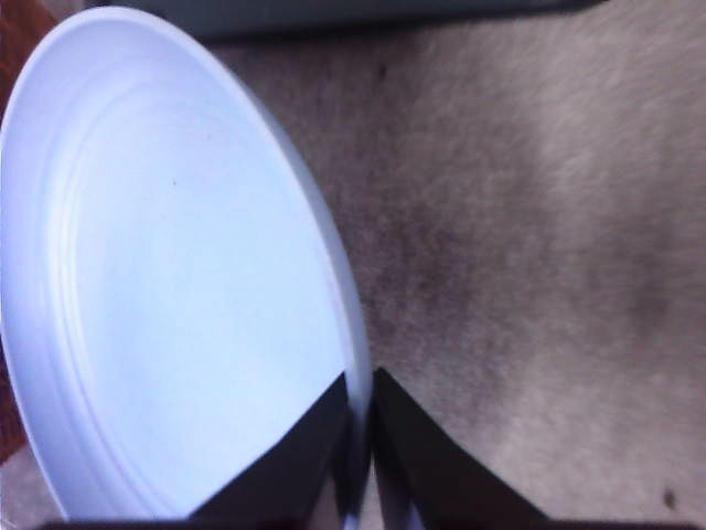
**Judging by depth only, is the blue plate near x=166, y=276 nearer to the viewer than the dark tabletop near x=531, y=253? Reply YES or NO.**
NO.

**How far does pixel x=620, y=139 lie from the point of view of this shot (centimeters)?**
14.7 cm.

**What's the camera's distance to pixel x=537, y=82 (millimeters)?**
159 mm.

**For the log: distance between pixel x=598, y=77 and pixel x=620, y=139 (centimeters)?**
2.0 cm.

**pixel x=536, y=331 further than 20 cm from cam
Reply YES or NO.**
NO.

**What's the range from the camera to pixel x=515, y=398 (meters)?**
0.159 m.

